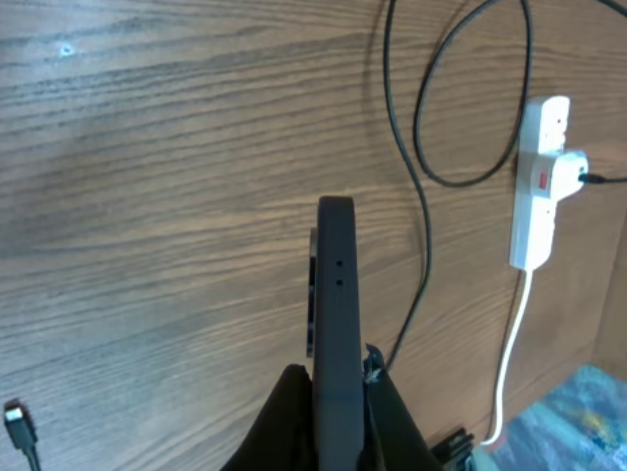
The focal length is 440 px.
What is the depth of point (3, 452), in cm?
26.2
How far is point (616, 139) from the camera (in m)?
0.649
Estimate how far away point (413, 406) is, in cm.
51.6
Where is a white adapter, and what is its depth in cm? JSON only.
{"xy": [553, 168], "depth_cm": 45.8}
